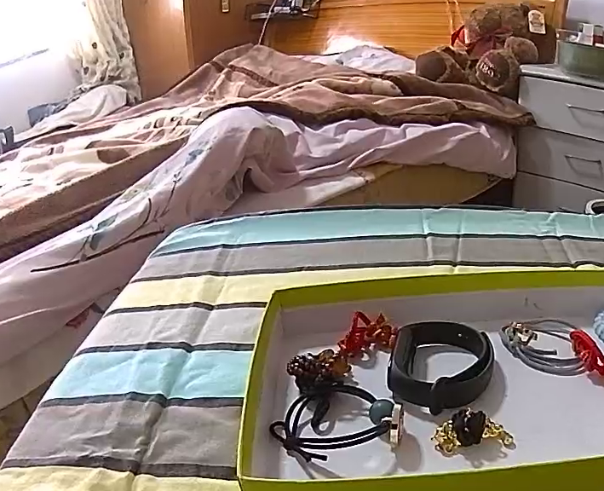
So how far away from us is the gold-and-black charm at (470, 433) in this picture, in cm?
21.2

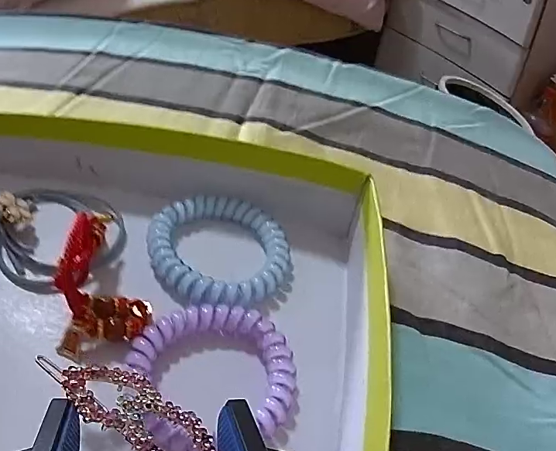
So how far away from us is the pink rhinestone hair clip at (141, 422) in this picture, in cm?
12.1

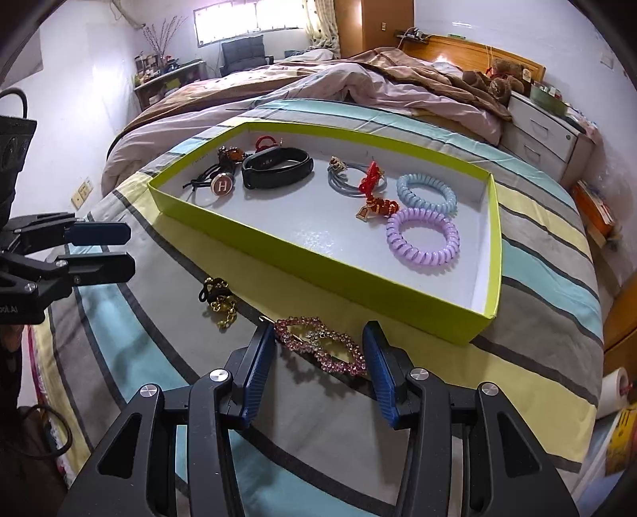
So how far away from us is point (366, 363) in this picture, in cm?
10.8

